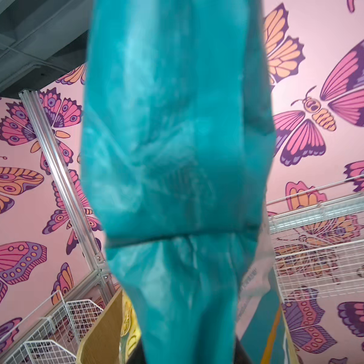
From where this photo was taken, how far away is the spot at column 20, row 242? Somewhere near 20.4 in.
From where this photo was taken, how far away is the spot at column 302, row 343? Somewhere near 20.8 in.
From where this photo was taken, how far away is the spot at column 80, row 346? Somewhere near 13.5 in.
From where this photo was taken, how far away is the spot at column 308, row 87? Somewhere near 17.1 in.
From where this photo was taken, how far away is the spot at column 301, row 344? Somewhere near 20.9 in.
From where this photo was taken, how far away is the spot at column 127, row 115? Somewhere near 1.9 in.
